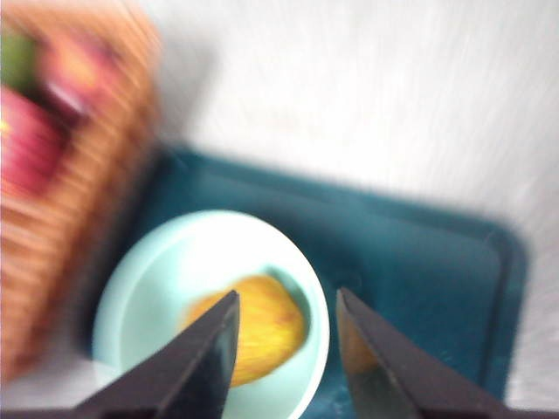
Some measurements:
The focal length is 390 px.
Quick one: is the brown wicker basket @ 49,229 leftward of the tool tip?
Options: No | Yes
Yes
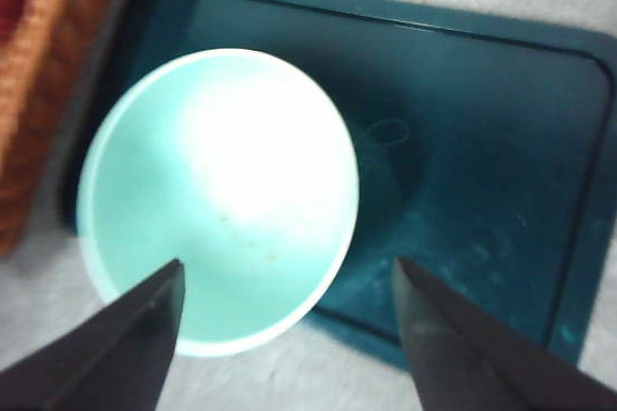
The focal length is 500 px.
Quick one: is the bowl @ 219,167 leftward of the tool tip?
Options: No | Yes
Yes
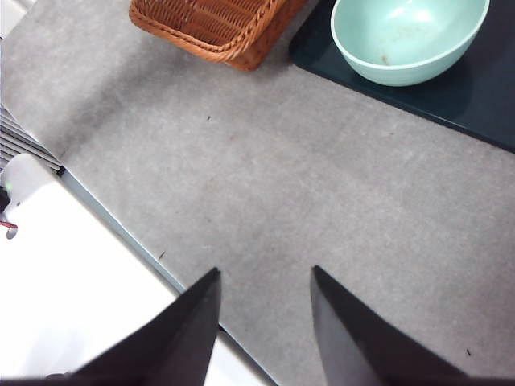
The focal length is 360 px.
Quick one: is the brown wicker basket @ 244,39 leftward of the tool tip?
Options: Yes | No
Yes
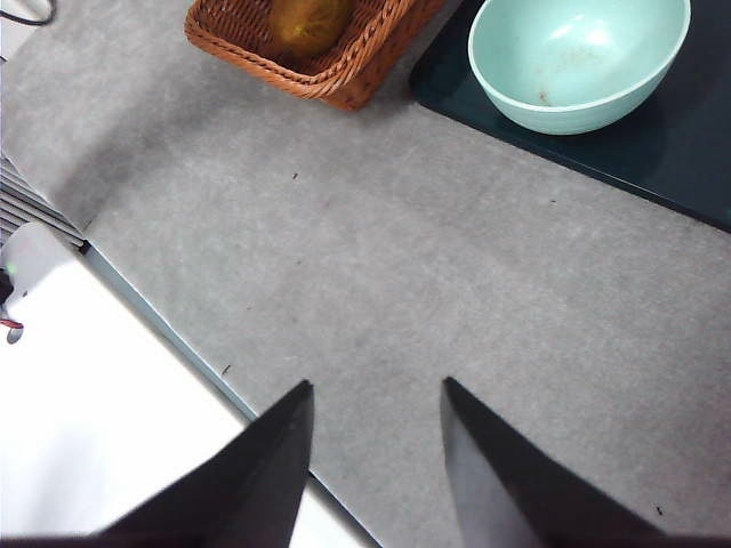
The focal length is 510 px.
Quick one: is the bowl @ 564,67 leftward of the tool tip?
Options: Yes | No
No
